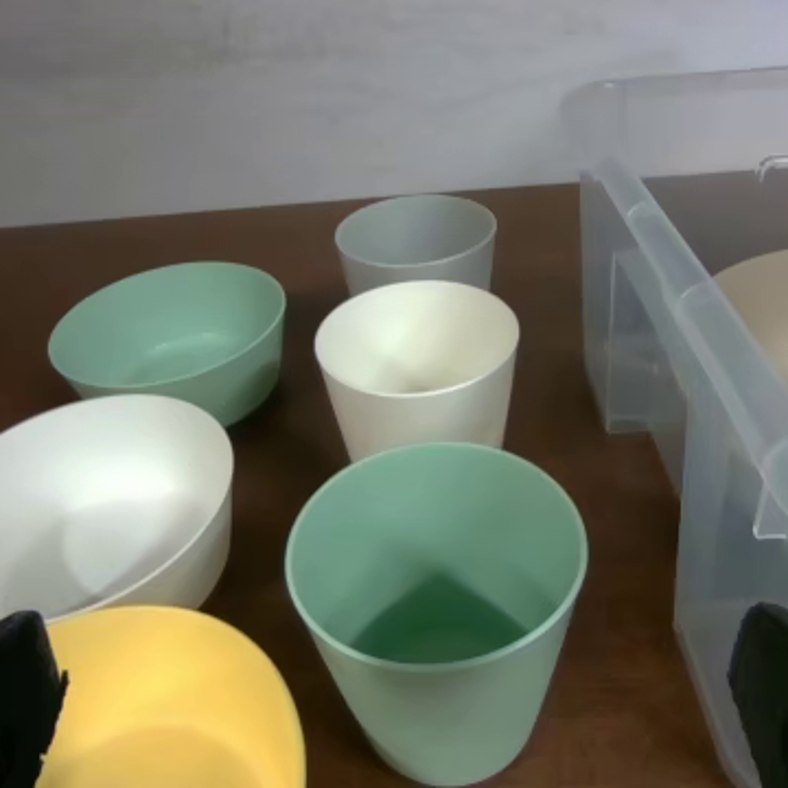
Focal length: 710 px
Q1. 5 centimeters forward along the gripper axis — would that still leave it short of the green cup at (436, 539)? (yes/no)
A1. yes

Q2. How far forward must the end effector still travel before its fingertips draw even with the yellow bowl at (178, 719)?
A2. About 91 millimeters.

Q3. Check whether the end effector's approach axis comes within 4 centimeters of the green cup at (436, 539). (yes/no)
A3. no

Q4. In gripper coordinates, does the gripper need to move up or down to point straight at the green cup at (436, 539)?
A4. You'd move down.

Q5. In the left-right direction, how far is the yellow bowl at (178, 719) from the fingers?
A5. Probably 74 millimeters to the left.

